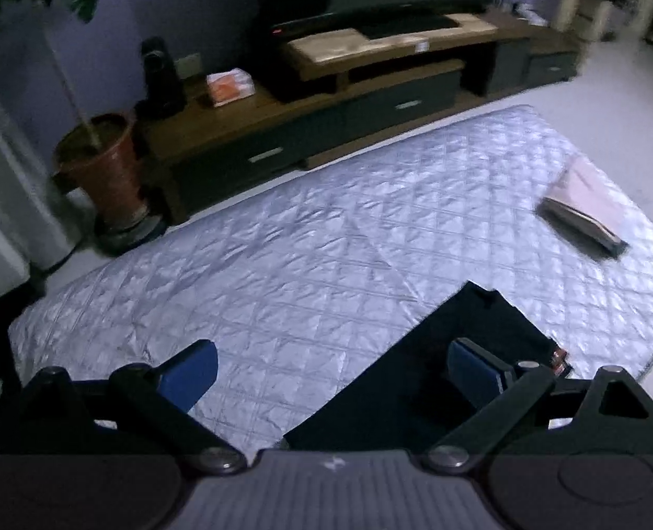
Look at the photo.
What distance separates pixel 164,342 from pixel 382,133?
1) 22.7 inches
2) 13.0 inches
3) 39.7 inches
3
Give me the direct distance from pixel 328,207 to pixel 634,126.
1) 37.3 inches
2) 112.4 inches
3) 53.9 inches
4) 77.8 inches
4
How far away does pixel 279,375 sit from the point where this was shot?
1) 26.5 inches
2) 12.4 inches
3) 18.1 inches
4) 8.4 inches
3
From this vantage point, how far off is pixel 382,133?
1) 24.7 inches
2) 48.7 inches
2
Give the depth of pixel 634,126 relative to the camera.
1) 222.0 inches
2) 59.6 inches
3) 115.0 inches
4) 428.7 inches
2
